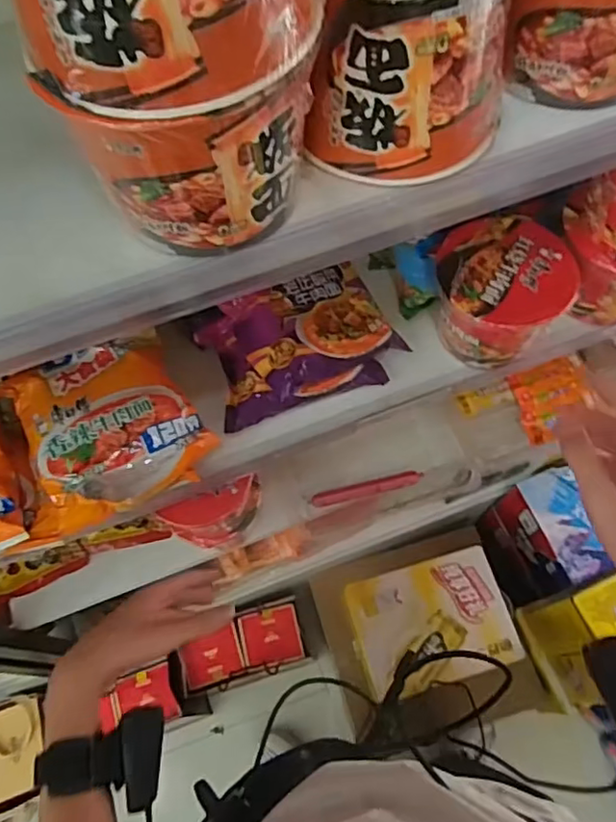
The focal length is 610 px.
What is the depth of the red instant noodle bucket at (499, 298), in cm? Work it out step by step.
Opposite edges: (502, 215), (502, 364)
True size ≈ 15.8 cm
Size in the image = 364 − 215 = 149 px
Distance = focal length × true size ÷ size in the image = 610 × 15.8 ÷ 149 = 64.7 cm
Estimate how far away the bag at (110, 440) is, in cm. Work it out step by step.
Opposite edges: (20, 506), (216, 434)
True size ≈ 20.2 cm
Size in the image = √((216 − 20)² + (506 − 434)²) = 209 px
Distance = focal length × true size ÷ size in the image = 610 × 20.2 ÷ 209 = 59.0 cm
